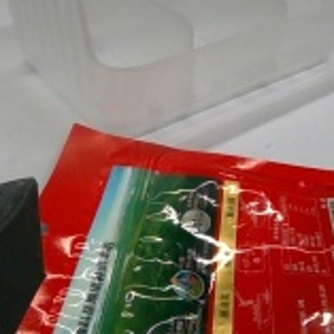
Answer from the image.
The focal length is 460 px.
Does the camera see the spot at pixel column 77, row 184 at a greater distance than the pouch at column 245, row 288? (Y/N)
Y.

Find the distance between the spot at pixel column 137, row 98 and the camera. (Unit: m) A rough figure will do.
0.26 meters.

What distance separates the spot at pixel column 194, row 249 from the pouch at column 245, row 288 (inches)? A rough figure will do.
1 inch.

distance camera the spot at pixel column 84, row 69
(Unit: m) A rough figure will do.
0.25 meters.

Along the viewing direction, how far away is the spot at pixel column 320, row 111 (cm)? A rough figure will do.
32 centimeters.

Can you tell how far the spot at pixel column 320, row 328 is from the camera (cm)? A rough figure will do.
18 centimeters.

